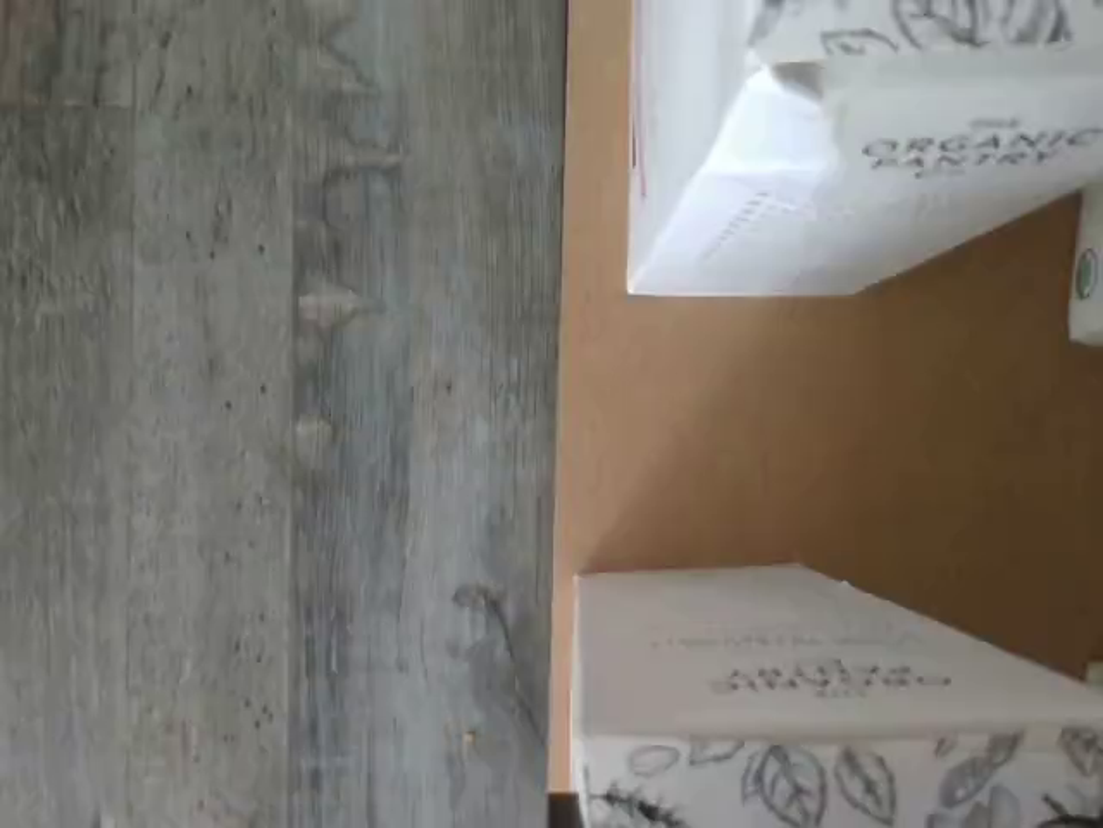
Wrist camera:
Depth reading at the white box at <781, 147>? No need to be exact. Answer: 14cm
